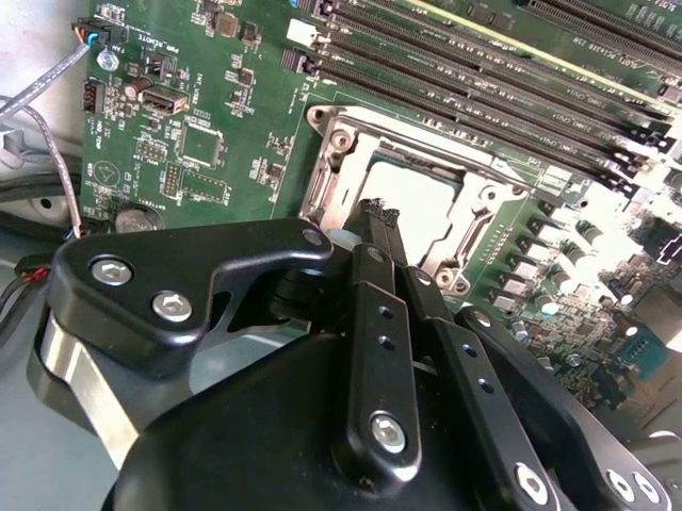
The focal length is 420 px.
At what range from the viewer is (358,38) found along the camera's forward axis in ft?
0.52

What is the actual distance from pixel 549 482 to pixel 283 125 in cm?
15.6

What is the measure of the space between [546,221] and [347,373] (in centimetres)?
15.3

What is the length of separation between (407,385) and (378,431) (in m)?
0.01

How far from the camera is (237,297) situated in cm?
9.9

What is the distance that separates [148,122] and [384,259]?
0.13m

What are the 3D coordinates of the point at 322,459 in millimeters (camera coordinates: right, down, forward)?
(-3, 32, 64)

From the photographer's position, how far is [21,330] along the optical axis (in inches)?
7.24

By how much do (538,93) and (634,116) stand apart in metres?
0.04

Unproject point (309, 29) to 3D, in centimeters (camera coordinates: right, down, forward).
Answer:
(-1.1, -7.8, 14.7)

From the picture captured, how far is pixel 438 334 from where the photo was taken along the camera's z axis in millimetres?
98

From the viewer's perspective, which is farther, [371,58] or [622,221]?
[622,221]

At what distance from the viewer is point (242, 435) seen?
0.06 m

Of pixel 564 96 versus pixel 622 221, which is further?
pixel 622 221

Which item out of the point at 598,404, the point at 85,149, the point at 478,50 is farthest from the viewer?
the point at 598,404

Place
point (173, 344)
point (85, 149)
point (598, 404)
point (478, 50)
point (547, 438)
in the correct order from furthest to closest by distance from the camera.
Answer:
point (598, 404) → point (85, 149) → point (478, 50) → point (547, 438) → point (173, 344)

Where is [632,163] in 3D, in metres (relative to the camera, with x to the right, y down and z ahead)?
(0.118, -0.036, 0.168)

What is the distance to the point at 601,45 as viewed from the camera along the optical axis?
0.16 metres

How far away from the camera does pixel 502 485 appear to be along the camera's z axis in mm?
64

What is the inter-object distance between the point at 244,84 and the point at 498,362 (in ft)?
0.47

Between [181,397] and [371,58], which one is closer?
[181,397]

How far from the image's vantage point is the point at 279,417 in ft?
0.22

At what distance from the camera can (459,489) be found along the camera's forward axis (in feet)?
0.23
